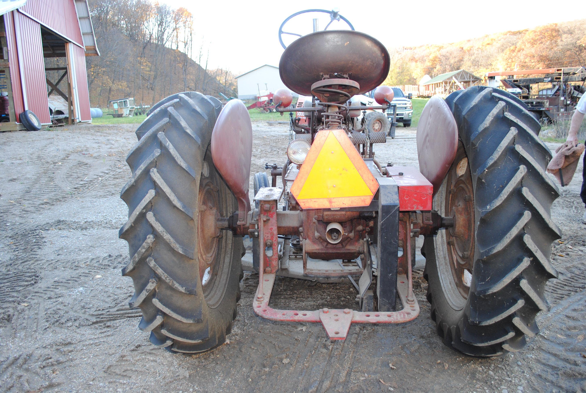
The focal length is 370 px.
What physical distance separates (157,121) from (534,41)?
77662mm

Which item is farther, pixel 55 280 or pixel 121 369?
pixel 55 280

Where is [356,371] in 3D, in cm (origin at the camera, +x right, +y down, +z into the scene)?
(35, 95, 202)

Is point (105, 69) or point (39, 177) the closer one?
point (39, 177)

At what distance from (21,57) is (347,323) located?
14469mm

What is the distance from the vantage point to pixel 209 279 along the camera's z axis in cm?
240

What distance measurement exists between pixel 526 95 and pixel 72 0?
20558mm

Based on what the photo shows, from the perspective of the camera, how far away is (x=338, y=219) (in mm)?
2164

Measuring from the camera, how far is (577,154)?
3.64 m

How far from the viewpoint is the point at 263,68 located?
53875mm

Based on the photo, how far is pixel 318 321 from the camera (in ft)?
6.21

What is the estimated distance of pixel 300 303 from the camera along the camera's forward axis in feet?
9.16

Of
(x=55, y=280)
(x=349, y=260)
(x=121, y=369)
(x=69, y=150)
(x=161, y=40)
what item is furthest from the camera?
(x=161, y=40)

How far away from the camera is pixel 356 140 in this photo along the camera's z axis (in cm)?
347

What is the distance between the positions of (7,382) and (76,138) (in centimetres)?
940

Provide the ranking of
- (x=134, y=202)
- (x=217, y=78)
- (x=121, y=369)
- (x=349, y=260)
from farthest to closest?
(x=217, y=78) > (x=349, y=260) > (x=121, y=369) > (x=134, y=202)

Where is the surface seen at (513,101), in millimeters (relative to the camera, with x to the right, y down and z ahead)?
(1199, -518, 2021)

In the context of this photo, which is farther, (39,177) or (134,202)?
(39,177)

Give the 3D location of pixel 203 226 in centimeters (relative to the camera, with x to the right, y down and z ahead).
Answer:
(-56, 19, 233)

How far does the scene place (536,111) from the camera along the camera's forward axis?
1576 cm

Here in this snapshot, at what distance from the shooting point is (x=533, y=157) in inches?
69.8

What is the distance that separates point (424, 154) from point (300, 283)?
1.50 m

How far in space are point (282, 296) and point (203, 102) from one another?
157cm
